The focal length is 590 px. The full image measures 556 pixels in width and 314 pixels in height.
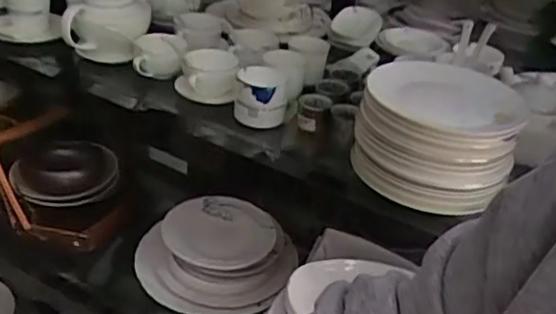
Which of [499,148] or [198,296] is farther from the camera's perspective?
[198,296]

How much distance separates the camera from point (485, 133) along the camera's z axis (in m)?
0.657

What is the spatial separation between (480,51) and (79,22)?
669mm

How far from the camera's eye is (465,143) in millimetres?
655

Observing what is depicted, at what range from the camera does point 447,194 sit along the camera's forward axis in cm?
67.9

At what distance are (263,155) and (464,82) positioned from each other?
0.969ft

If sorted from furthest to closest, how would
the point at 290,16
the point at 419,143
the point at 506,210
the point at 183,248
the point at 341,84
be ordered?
the point at 290,16 → the point at 183,248 → the point at 341,84 → the point at 419,143 → the point at 506,210

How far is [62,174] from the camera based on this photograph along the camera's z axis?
1143 mm

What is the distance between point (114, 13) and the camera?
96.3 centimetres

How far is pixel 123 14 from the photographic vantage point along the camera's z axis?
3.088ft

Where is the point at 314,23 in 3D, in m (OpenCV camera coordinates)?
(0.069, -0.257, 1.144)

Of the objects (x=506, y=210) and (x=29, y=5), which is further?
(x=29, y=5)

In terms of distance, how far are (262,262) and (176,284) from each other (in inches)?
6.27

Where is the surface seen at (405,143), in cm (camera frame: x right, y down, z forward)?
(14.2, -1.6, 66.2)

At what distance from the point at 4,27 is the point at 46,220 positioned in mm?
382

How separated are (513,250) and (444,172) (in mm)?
412

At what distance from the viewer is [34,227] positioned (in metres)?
1.124

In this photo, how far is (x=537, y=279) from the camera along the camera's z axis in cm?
24.4

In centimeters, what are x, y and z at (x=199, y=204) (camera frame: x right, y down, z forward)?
(-14.8, 9.0, 112.3)

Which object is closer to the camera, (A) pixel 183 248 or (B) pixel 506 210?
(B) pixel 506 210

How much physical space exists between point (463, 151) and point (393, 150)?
76 millimetres

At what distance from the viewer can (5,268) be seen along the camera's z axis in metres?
1.223

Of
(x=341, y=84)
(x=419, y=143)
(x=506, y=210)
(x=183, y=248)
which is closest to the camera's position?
(x=506, y=210)
